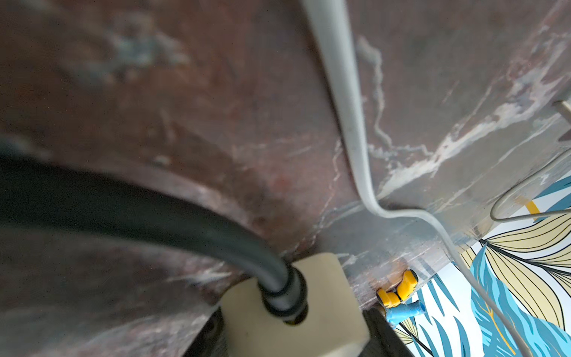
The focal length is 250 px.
pixel [535, 174] depth (from camera): 23.3 cm
camera range gap pixel [488, 166] over pixel [229, 292]: 5.3 cm
depth to pixel [303, 329]: 7.9 cm
Distance (pixel [328, 244], pixel [229, 292]): 4.2 cm
deeper of pixel [328, 244] and pixel [466, 171]: Pixel [466, 171]
estimated depth of pixel [519, 76]: 7.7 cm
